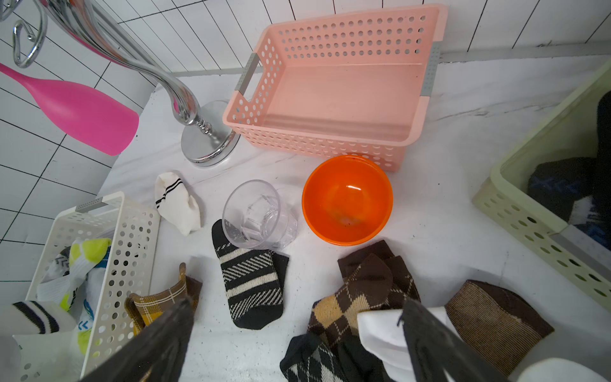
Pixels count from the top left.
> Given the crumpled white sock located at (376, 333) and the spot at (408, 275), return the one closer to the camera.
The closer one is the crumpled white sock located at (376, 333).
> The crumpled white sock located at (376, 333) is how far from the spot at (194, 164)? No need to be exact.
Close to 426 millimeters.
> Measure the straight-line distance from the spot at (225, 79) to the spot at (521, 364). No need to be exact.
Estimated: 667 millimeters.
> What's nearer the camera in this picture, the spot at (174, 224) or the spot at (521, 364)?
Looks like the spot at (521, 364).
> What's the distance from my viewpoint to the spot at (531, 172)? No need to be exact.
252 millimeters, roughly.
